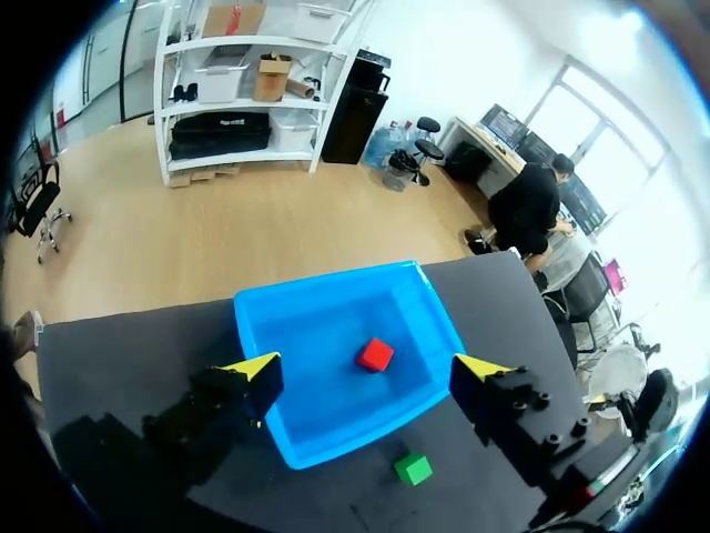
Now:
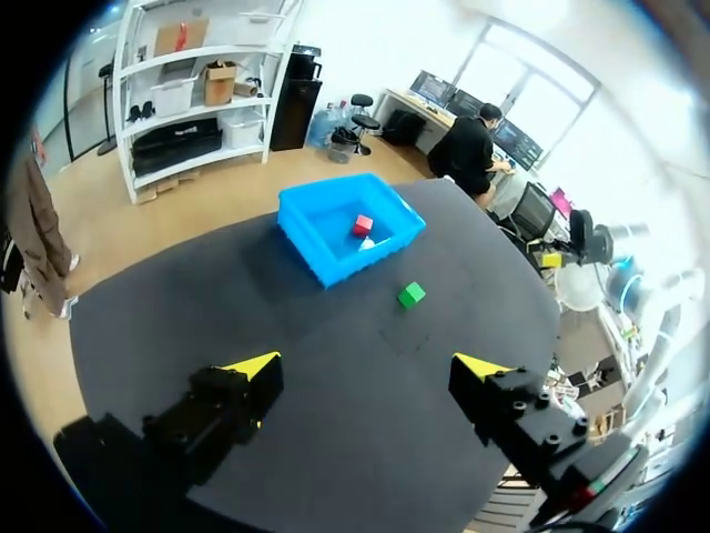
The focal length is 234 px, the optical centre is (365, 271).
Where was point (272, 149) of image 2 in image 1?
[323, 159]
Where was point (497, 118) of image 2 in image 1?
[569, 173]
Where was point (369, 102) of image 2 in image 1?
[436, 128]
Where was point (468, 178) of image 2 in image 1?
[526, 233]
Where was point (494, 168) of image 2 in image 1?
[556, 228]
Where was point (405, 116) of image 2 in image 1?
[471, 150]
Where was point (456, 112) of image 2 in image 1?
[525, 157]
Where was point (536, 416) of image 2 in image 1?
on the gripper
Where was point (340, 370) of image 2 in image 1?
out of view
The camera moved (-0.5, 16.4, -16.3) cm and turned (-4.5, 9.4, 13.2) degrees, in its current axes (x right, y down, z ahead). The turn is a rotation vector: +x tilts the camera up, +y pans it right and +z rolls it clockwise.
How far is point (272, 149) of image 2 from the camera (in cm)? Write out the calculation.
Same point in image 1: (323, 159)
Lens distortion: too large to triangulate
Depth ≈ 169.3 cm
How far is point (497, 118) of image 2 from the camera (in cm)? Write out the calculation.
Same point in image 1: (569, 173)
Lens distortion: too large to triangulate
Depth ≈ 143.2 cm
